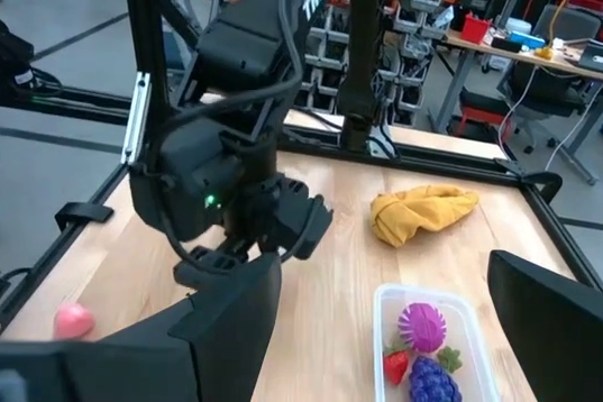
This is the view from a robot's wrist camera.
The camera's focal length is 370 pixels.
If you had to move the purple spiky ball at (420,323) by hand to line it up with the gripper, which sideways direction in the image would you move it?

left

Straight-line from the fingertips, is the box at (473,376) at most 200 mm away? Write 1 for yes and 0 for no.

0

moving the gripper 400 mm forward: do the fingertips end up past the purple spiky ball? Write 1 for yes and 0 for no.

1

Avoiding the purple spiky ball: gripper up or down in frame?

up

